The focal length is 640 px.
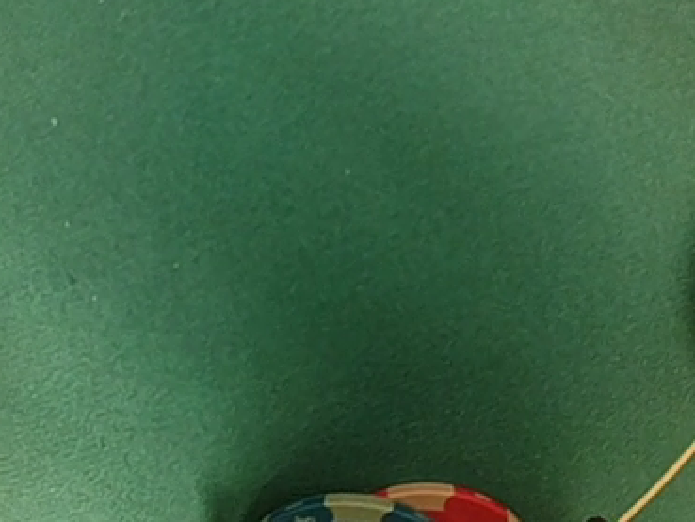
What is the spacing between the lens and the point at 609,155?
8.6 centimetres

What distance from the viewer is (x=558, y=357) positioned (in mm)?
93

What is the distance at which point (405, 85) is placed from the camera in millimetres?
86

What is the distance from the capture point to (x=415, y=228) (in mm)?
90

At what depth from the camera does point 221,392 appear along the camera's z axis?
0.097 meters

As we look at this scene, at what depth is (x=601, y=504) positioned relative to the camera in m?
0.098

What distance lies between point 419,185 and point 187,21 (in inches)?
1.61

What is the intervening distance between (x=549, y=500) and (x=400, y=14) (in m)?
0.080

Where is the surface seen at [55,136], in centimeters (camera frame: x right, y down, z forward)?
(-4.5, -1.9, 9.0)

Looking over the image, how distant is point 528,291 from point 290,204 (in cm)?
3.6

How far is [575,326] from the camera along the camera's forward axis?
9.2 centimetres

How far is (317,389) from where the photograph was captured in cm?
9.6

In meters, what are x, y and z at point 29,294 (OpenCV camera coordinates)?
(-0.052, 0.006, 0.096)

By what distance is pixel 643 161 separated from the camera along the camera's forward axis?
0.086 metres

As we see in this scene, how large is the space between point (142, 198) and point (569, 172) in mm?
62

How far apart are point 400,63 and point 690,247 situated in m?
0.052

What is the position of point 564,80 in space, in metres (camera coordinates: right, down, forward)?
(0.030, -0.025, 0.085)
